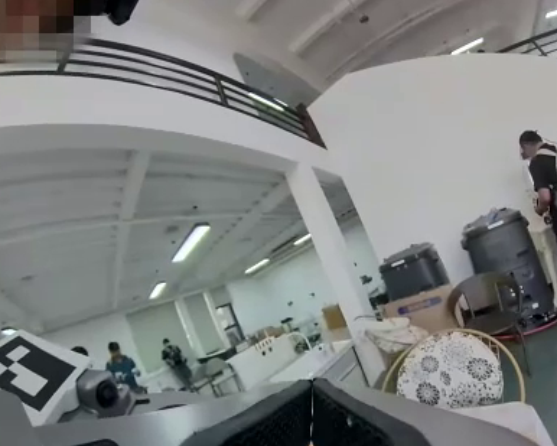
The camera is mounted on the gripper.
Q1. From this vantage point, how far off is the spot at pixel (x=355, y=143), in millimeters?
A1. 2845 millimeters

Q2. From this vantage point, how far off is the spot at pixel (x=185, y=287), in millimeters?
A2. 4752 millimeters

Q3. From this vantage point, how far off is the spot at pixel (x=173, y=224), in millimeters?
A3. 2984 millimeters

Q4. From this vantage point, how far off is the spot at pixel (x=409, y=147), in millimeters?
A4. 2358 millimeters

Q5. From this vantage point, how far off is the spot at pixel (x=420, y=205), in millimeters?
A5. 2258 millimeters

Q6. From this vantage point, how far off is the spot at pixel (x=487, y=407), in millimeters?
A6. 257 millimeters

